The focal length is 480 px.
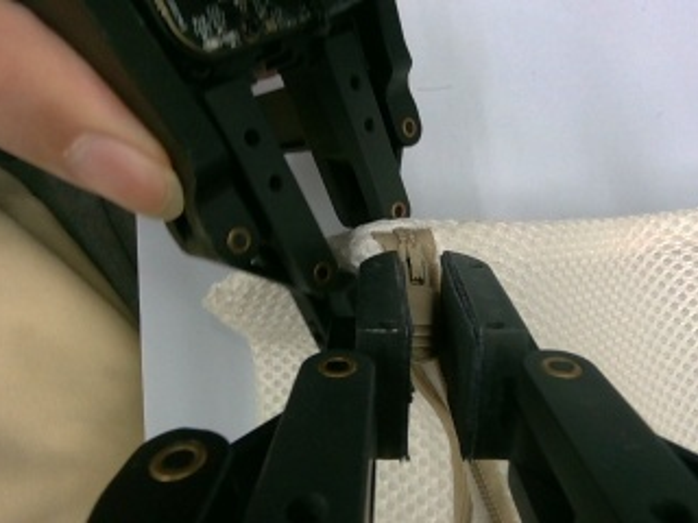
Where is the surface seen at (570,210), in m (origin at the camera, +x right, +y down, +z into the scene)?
(0.083, -0.019, 0.172)

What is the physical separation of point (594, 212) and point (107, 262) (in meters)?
0.223

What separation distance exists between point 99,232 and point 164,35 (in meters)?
0.186

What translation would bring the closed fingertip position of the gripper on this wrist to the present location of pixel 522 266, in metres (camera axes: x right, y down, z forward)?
(0.044, -0.005, 0.049)

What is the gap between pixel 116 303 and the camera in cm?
23.3

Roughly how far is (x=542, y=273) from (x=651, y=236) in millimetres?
40

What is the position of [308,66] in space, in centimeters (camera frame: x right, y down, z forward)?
(-1.0, -5.0, 12.1)

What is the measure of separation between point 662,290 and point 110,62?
172 mm

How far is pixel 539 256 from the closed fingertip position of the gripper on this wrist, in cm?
7.2

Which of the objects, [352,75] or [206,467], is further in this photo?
[352,75]

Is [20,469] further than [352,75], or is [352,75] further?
[20,469]

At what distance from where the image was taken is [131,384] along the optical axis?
0.733ft

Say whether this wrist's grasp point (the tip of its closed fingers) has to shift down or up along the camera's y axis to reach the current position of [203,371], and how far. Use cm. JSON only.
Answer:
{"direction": "down", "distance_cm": 3.2}

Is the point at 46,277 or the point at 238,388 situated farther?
the point at 46,277

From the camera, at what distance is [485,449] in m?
0.075

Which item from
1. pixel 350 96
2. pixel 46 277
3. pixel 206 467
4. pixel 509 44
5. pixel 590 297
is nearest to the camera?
pixel 206 467

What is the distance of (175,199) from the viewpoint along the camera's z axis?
0.094m

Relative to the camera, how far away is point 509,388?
0.072m

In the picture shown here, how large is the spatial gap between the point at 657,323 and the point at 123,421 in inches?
8.70

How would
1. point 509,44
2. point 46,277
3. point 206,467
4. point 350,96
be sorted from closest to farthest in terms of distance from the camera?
point 206,467
point 350,96
point 509,44
point 46,277

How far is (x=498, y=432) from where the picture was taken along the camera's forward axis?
74 millimetres

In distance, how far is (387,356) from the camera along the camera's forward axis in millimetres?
74

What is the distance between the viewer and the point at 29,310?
0.697ft

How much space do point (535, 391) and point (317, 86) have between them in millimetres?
94

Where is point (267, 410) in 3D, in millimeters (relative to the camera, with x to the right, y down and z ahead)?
(-27, 50, 161)

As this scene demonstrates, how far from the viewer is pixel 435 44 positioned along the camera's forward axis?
18.9cm

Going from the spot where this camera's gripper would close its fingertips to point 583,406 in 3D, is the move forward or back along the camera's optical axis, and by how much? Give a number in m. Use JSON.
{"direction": "back", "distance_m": 0.054}
